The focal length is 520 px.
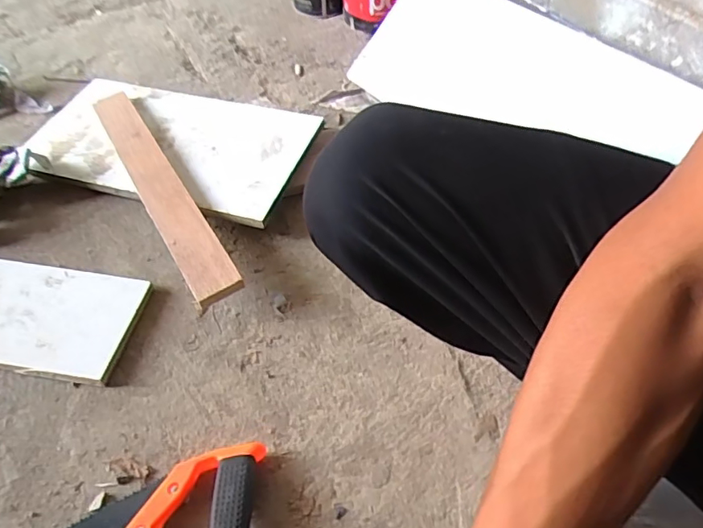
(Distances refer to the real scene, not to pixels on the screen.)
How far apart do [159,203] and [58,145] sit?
0.251 metres

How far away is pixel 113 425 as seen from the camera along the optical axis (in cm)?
55.0

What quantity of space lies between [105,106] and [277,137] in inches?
11.03

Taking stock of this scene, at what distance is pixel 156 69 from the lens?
941mm

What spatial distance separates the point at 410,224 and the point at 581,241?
0.305ft

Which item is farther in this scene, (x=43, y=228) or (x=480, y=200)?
(x=43, y=228)

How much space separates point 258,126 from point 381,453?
19.61 inches

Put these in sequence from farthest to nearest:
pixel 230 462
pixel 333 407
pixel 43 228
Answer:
pixel 43 228
pixel 333 407
pixel 230 462

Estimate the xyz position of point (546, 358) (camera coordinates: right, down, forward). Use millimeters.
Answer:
(93, 45, 249)

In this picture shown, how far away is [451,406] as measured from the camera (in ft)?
1.855

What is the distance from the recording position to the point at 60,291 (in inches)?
25.08

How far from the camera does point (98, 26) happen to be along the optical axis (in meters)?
1.032

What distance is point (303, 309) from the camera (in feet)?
2.102

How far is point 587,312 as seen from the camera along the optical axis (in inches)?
9.35

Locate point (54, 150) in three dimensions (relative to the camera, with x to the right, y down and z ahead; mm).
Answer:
(-445, -169, 783)

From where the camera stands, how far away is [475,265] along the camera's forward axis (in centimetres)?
29.3

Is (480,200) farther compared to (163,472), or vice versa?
(163,472)

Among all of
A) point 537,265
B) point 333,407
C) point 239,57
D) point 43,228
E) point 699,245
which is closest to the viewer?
point 699,245

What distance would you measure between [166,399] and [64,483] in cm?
11.9

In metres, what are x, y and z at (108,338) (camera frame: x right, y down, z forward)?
(-0.275, 0.084, 0.592)

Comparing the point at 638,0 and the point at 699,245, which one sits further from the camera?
the point at 638,0

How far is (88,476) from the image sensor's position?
1.696 feet

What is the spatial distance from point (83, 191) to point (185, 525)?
48.5 cm
